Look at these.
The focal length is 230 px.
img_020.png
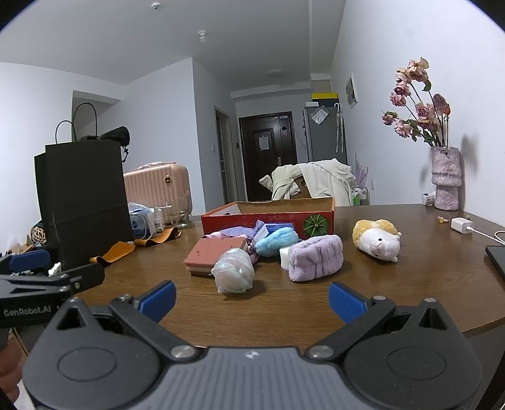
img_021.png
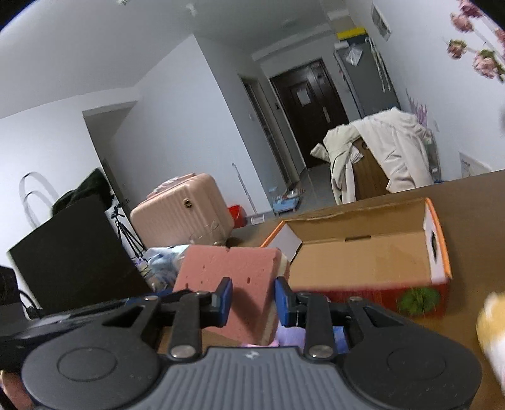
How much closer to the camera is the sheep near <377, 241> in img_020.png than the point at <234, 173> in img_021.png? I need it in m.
2.601 meters
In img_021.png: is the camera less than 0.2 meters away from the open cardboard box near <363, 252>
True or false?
False
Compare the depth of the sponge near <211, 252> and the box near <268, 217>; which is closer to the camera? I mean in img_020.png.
The sponge
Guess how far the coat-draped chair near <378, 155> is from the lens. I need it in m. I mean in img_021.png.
0.951 meters
